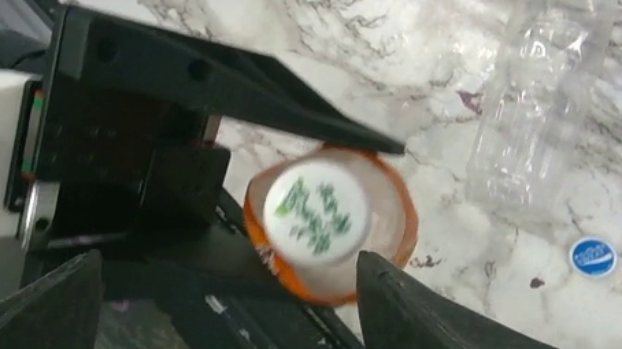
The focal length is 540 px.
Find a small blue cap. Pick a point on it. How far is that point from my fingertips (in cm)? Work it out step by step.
Where the fingertips would meet: pixel (226, 264), depth ≈ 14.9 cm
Small blue cap: pixel (592, 255), depth ≈ 37.1 cm
Forward = object depth − fingertip depth = 37.1 − 14.9 = 22.2 cm
Right of the fingertips ≈ 24.6 cm
Down from the fingertips ≈ 2.3 cm
Distance = √(forward² + right² + down²) = √(22.2² + 24.6² + 2.3²) = 33.2 cm
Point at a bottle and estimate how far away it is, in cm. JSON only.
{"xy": [555, 43], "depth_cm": 38.8}
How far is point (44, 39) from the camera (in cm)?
67.1
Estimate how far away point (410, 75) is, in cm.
44.6
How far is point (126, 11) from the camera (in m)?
0.60
